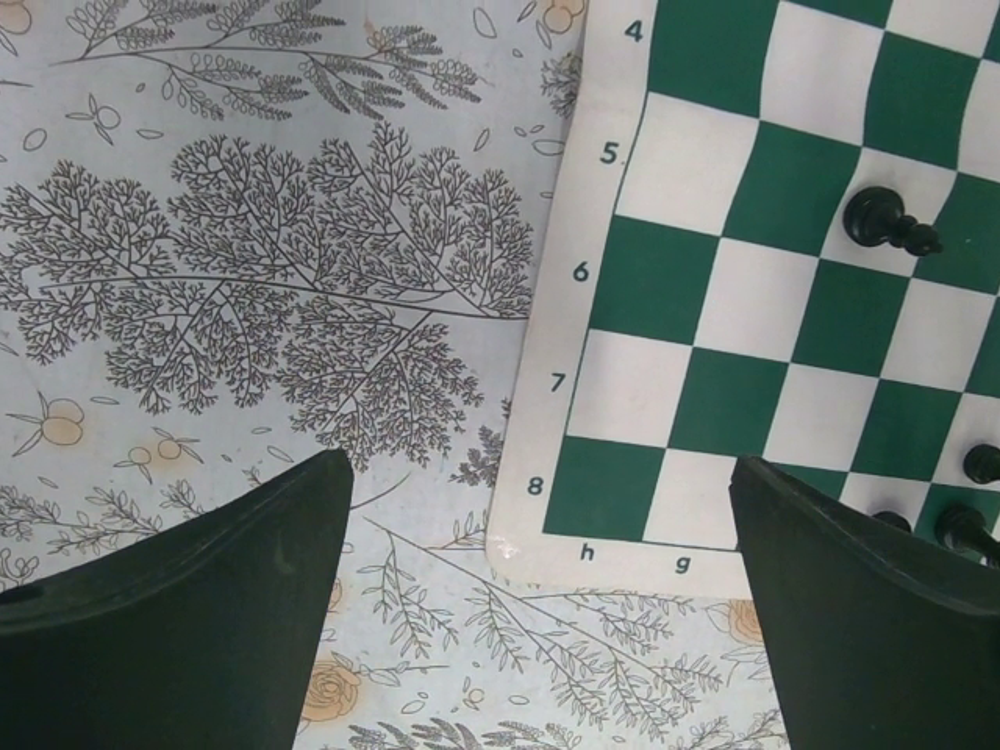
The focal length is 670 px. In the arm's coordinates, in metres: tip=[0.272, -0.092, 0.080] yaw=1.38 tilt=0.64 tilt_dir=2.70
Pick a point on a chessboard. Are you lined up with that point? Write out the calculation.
Chessboard: at (736, 335)
Going straight down, the gripper lands at: (504, 382)
Offset right in the picture ≈ 0.079 m
Offset up in the picture ≈ 0.013 m
Picture right, in the arm's axes = (cos(yaw), sin(yaw)) = (cos(1.38), sin(1.38)) = (0.190, 0.982)
Picture up, in the arm's axes = (-sin(yaw), cos(yaw)) = (-0.982, 0.190)
Move = offset right · picture right + offset up · picture up = 0.079 · (0.190, 0.982) + 0.013 · (-0.982, 0.190) = (0.002, 0.080) m
New position = tip + move = (0.272, -0.092) + (0.002, 0.080) = (0.274, -0.012) m
Distance to move = √(0.002² + 0.080²) = 0.080 m
Lined up (within 0.02 m)? 0.080 ≥ 0.02, so no
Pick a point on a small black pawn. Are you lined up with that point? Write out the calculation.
Small black pawn: at (878, 222)
Going straight down, the gripper lands at: (504, 382)
Offset right in the picture ≈ 0.120 m
Offset up in the picture ≈ 0.052 m
Picture right, in the arm's axes = (cos(yaw), sin(yaw)) = (cos(1.38), sin(1.38)) = (0.190, 0.982)
Picture up, in the arm's axes = (-sin(yaw), cos(yaw)) = (-0.982, 0.190)
Move = offset right · picture right + offset up · picture up = 0.120 · (0.190, 0.982) + 0.052 · (-0.982, 0.190) = (-0.028, 0.128) m
New position = tip + move = (0.272, -0.092) + (-0.028, 0.128) = (0.244, 0.036) m
Distance to move = √((-0.028)² + 0.128²) = 0.131 m
Lined up (within 0.02 m)? 0.131 ≥ 0.02, so no
